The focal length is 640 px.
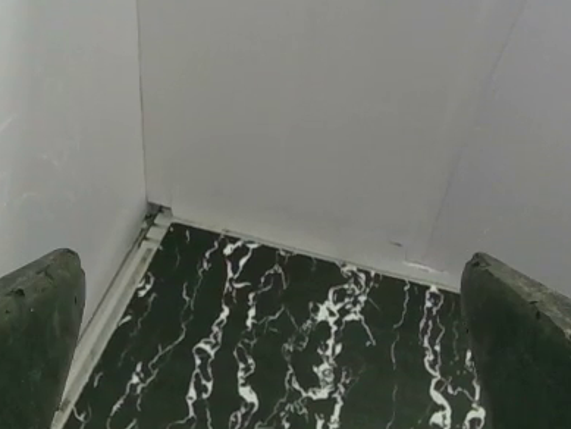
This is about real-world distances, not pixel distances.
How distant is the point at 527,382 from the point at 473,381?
700 mm

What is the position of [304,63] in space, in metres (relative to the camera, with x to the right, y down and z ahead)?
(0.022, -0.176, 0.734)

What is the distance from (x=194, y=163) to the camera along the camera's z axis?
0.869m

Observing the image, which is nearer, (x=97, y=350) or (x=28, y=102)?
(x=28, y=102)

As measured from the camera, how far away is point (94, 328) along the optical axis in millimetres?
762

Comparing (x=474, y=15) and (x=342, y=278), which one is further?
(x=342, y=278)

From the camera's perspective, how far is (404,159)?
2.580 ft

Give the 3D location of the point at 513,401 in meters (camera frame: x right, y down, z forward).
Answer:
(0.043, 0.035, 0.121)

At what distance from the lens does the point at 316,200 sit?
0.860 metres

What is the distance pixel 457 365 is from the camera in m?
0.781

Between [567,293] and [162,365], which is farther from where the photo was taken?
[567,293]

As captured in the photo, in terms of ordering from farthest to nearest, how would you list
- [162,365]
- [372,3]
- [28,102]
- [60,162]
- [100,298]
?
[100,298] → [162,365] → [372,3] → [60,162] → [28,102]

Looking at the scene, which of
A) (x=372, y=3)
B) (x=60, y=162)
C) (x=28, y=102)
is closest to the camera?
(x=28, y=102)

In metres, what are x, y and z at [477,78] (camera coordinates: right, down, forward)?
(0.213, -0.151, 0.698)

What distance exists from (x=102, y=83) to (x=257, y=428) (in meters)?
0.409

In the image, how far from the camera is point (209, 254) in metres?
0.870

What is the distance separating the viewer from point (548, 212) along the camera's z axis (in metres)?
0.783

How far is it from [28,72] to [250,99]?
30.7 centimetres

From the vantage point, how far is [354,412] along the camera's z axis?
0.722 m

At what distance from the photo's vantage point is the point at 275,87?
764mm

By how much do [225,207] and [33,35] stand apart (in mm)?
427

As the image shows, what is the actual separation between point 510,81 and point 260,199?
36.0 centimetres

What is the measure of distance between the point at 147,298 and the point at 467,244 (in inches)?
16.76
